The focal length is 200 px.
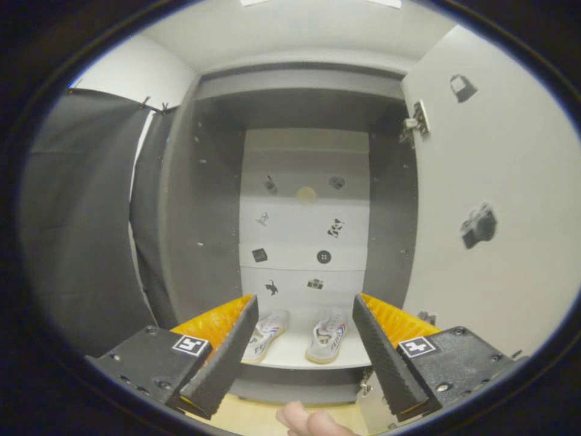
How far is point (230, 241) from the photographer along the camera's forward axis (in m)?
0.445

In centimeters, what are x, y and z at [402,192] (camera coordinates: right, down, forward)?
(18.2, -4.8, 27.8)

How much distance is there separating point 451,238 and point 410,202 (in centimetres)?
11.2

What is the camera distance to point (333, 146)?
1.496 feet

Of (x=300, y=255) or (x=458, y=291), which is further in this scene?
(x=300, y=255)

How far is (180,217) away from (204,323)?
21.6 cm

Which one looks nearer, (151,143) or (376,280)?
(376,280)

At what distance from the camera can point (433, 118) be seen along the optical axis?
0.160 meters

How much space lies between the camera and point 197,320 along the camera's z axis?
9.5 cm

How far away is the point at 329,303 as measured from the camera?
18.95 inches

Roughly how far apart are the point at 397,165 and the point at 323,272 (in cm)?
34.7

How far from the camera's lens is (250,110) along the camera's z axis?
339 mm

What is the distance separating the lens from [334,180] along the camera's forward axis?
0.465 metres

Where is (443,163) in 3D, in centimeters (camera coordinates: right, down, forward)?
(17.2, -7.2, 16.2)

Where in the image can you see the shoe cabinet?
(202, 200)

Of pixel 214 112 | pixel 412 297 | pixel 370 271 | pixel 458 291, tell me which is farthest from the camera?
pixel 370 271

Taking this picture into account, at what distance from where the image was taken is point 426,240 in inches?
8.01

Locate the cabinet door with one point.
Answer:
[505,200]

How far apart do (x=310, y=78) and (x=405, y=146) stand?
0.205m
